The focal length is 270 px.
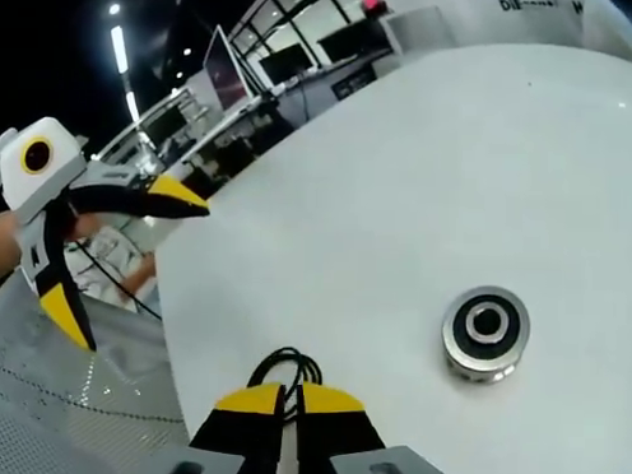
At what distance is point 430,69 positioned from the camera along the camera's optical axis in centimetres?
57.4

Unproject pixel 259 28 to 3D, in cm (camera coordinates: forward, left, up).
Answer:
(331.2, 78.4, 335.9)

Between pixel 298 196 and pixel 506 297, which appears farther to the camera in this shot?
pixel 298 196

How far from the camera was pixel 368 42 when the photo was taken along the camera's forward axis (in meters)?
2.265

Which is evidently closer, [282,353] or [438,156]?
[282,353]

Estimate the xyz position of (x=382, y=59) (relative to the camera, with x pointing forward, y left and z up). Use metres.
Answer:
(1.676, -0.539, 1.334)

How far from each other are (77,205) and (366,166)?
0.295 metres

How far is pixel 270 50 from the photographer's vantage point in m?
3.580

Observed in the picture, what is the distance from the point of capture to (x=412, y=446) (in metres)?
0.083

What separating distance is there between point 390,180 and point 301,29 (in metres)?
4.006

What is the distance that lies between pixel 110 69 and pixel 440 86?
3828mm

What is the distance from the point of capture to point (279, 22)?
3.061 meters

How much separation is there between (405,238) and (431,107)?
0.284m

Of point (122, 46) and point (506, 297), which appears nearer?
point (506, 297)

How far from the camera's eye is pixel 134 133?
3649 millimetres

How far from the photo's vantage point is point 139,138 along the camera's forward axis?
369.5 cm

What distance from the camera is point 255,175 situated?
0.482 meters

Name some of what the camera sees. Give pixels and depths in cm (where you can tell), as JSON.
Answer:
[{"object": "wheel", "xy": [487, 331], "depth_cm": 9.1}, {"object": "rings", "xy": [283, 367]}]
